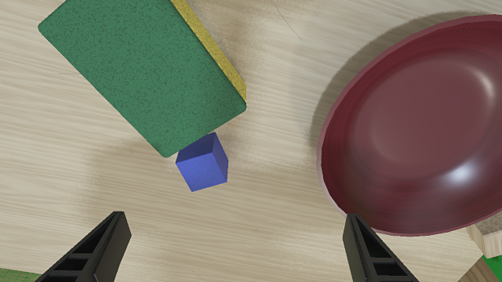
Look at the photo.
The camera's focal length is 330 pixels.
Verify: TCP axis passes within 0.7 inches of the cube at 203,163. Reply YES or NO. NO
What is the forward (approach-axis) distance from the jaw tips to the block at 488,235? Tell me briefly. 3.4 inches.
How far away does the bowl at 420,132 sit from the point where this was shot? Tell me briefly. Approximately 9.1 inches.
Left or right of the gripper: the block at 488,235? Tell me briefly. Looks like right.
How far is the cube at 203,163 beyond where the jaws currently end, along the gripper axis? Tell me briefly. 3.3 inches forward.
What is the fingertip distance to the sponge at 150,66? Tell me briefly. Approximately 3.8 inches.
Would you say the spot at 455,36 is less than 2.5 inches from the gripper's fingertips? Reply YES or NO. NO
